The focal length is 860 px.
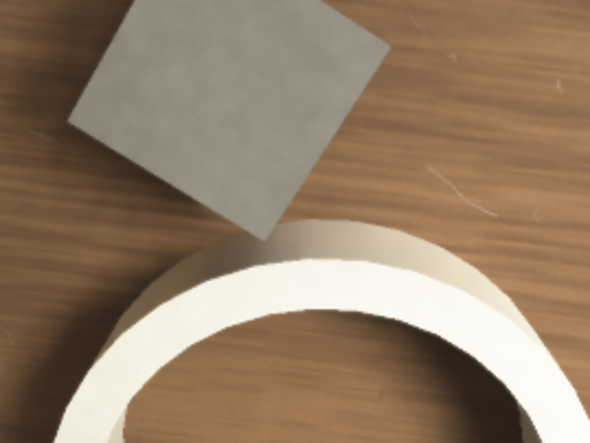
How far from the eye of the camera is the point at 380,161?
0.149m

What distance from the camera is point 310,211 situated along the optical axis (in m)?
0.151

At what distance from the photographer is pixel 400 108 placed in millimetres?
147

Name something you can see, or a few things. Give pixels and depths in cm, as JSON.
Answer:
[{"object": "block", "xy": [227, 77], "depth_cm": 11.4}]

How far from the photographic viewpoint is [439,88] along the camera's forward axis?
0.146 metres

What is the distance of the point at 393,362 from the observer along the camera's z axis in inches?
6.23
